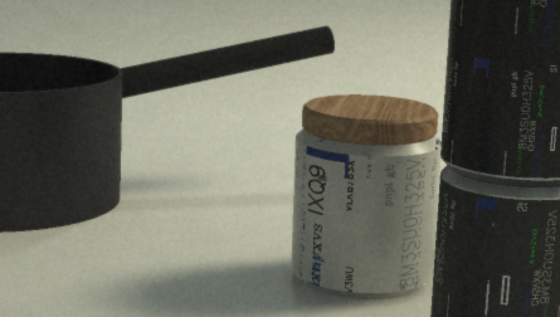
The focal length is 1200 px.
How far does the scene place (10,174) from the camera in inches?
31.78

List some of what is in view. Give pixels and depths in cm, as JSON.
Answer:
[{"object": "pot", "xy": [29, 135], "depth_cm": 80.5}, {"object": "can", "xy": [527, 58], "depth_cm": 52.2}, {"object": "jar", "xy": [365, 195], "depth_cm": 68.6}]

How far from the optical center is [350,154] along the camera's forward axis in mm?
683

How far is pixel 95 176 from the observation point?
84.6 centimetres

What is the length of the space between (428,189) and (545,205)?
0.553ft

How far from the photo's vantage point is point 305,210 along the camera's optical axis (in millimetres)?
710

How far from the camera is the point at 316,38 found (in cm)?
93.4

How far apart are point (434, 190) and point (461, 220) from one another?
157mm

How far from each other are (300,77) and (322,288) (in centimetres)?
76.4

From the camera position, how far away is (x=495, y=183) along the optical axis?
0.543 metres

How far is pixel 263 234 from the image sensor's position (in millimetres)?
828

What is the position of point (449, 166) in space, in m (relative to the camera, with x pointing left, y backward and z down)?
(-0.080, -0.561, 0.004)

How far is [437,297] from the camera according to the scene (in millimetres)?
576

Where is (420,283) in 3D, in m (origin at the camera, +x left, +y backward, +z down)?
(-0.084, -0.715, 0.075)

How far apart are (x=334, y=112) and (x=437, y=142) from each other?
0.215 ft
